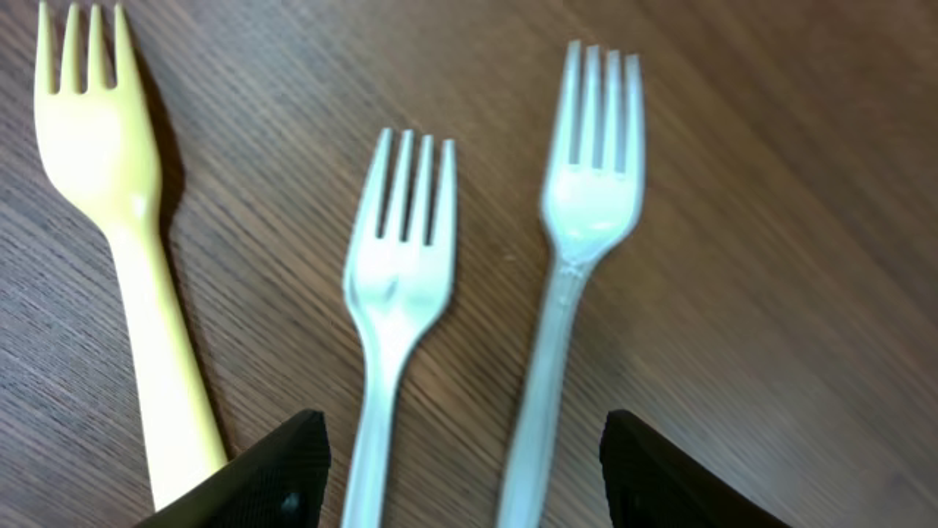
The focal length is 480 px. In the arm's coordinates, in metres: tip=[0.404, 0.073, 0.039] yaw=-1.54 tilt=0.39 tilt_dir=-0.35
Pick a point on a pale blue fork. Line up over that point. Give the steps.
Pale blue fork: pixel (393, 295)
Going straight down, the gripper lands at: (442, 359)
Offset right in the image ≈ -0.014 m
Offset up in the image ≈ 0.022 m
Image right, in the arm's axes = (cos(yaw), sin(yaw)) = (cos(-1.54), sin(-1.54)) = (0.031, -1.000)
Image up, in the arm's axes = (-sin(yaw), cos(yaw)) = (1.000, 0.031)
Move = offset right × image right + offset up × image up = -0.014 × (0.031, -1.000) + 0.022 × (1.000, 0.031) = (0.022, 0.015) m
New position = tip + move = (0.404, 0.073) + (0.022, 0.015) = (0.426, 0.088) m
Length of the move = √(0.022² + 0.015²) = 0.027 m
Lined up to begin with (within 0.02 m)? 0.027 ≥ 0.02, so no
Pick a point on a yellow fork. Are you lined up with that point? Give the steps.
Yellow fork: pixel (125, 250)
Going straight down, the gripper lands at: (442, 359)
Offset right in the image ≈ -0.084 m
Offset up in the image ≈ 0.035 m
Image right, in the arm's axes = (cos(yaw), sin(yaw)) = (cos(-1.54), sin(-1.54)) = (0.031, -1.000)
Image up, in the arm's axes = (-sin(yaw), cos(yaw)) = (1.000, 0.031)
Move = offset right × image right + offset up × image up = -0.084 × (0.031, -1.000) + 0.035 × (1.000, 0.031) = (0.032, 0.085) m
New position = tip + move = (0.404, 0.073) + (0.032, 0.085) = (0.436, 0.158) m
Length of the move = √(0.032² + 0.085²) = 0.091 m
Lined up (within 0.02 m)? 0.091 ≥ 0.02, so no
